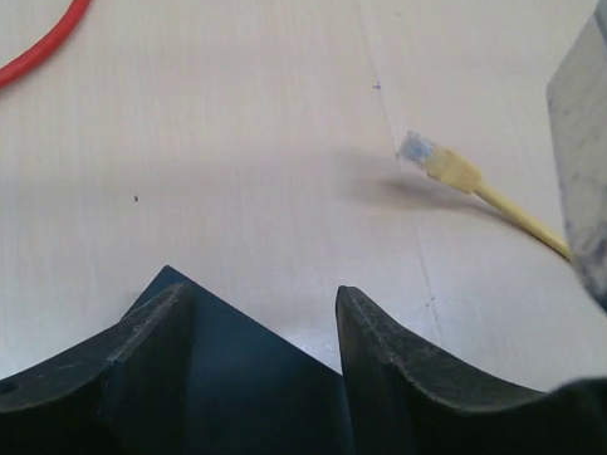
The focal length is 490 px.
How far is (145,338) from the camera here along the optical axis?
3.93 inches

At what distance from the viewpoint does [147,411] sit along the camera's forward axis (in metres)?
0.10

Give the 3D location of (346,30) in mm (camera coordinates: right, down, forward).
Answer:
(21, -98, 248)

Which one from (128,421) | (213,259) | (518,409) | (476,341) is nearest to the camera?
(518,409)

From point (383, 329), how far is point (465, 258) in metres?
0.13

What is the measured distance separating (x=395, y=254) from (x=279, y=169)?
61 mm

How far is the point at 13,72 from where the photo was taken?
0.592ft

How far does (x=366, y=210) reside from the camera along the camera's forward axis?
214 millimetres

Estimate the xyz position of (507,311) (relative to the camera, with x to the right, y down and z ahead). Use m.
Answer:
(0.090, 0.037, 0.219)

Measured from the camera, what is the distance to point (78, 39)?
198mm

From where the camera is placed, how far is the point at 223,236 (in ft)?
0.62

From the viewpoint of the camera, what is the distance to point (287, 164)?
8.25 inches

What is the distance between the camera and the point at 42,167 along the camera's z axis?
0.17 m

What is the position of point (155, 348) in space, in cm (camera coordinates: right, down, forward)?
(-3.2, 2.7, 10.5)

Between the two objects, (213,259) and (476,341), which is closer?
(213,259)

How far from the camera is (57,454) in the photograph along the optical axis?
0.06m

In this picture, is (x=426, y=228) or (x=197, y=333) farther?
(x=426, y=228)

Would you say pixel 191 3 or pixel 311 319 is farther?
pixel 191 3

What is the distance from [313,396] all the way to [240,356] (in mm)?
26

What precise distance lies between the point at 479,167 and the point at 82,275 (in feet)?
0.61

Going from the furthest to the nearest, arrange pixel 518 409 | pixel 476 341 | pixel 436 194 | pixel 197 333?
pixel 436 194 > pixel 476 341 > pixel 197 333 > pixel 518 409

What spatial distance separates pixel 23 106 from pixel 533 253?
9.01 inches

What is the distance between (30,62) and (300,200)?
4.62 inches
